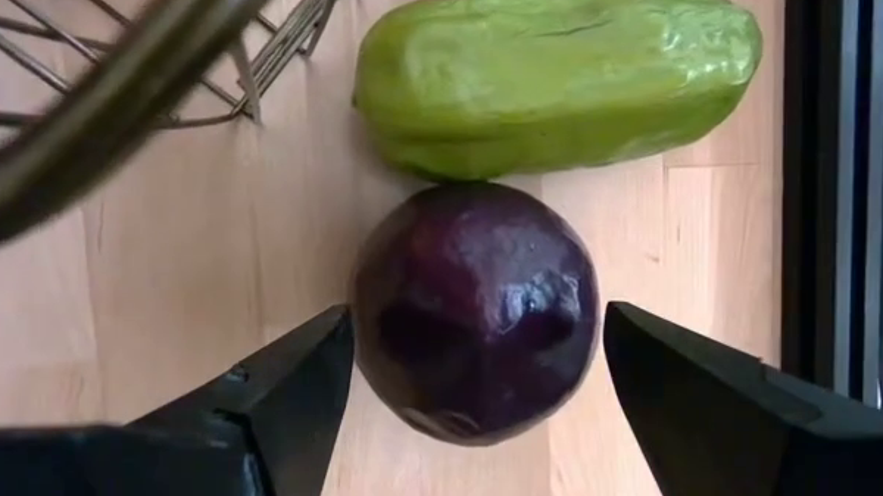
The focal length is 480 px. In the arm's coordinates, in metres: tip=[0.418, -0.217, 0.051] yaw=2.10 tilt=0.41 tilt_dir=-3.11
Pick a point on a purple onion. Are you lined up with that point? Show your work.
Purple onion: at (476, 311)
Spot straight below the gripper: (475, 330)
Error right in the picture: about -0.002 m
Error up in the picture: about 0.005 m
Picture right, in the arm's axes = (cos(yaw), sin(yaw)) = (cos(2.10), sin(2.10)) = (-0.505, 0.863)
Picture up, in the arm's axes = (-sin(yaw), cos(yaw)) = (-0.863, -0.505)
Move = error right * picture right + error up * picture up = -0.002 * (-0.505, 0.863) + 0.005 * (-0.863, -0.505) = (-0.003, -0.004) m
Goal = tip + move = (0.418, -0.217) + (-0.003, -0.004) = (0.415, -0.221) m
Distance to move = sqrt((-0.003)^2 + (-0.004)^2) = 0.005 m
Lined up (within 0.02 m)? 0.005 < 0.02, so yes
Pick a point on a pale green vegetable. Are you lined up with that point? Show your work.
Pale green vegetable: at (559, 75)
Spot straight below the gripper: (475, 330)
Error right in the picture: about 0.021 m
Error up in the picture: about 0.060 m
Picture right, in the arm's axes = (cos(yaw), sin(yaw)) = (cos(2.10), sin(2.10)) = (-0.505, 0.863)
Picture up, in the arm's axes = (-sin(yaw), cos(yaw)) = (-0.863, -0.505)
Move = error right * picture right + error up * picture up = 0.021 * (-0.505, 0.863) + 0.060 * (-0.863, -0.505) = (-0.062, -0.012) m
Goal = tip + move = (0.418, -0.217) + (-0.062, -0.012) = (0.356, -0.229) m
Distance to move = sqrt((-0.062)^2 + (-0.012)^2) = 0.063 m
Lined up (within 0.02 m)? 0.063 >= 0.02, so no
